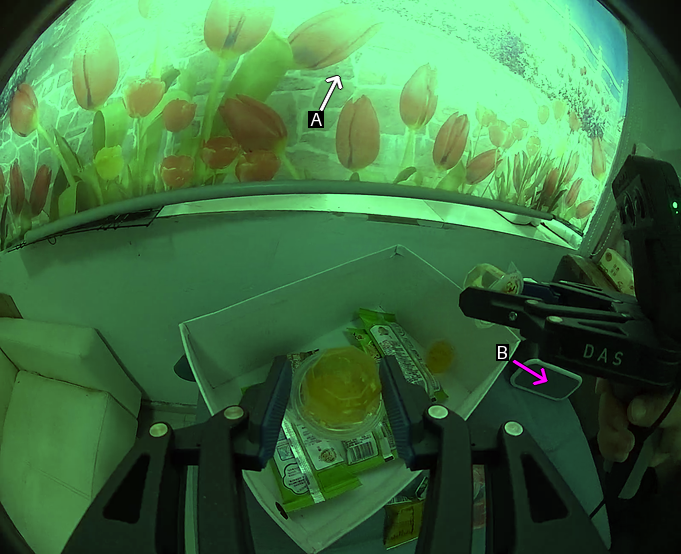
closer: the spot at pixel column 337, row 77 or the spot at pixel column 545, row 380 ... The spot at pixel column 337, row 77
